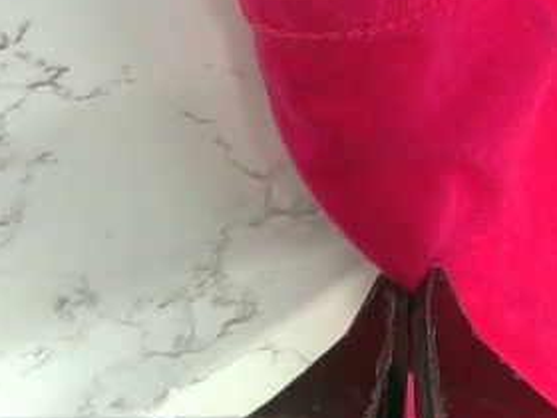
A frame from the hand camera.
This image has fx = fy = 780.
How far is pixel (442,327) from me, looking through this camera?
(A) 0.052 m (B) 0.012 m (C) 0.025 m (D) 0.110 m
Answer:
D
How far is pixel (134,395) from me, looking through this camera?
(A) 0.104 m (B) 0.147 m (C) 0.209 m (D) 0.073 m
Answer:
B
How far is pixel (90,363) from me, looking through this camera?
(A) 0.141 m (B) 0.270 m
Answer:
A
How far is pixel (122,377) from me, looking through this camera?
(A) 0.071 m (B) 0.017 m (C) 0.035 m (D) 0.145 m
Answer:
D
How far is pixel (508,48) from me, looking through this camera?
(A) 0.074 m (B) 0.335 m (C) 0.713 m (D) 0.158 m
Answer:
D
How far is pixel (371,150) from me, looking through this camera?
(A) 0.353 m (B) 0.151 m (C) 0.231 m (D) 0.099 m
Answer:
B
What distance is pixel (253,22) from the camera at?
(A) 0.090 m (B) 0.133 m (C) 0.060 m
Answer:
B
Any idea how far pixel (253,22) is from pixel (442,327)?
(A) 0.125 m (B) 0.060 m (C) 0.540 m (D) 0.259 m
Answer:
B
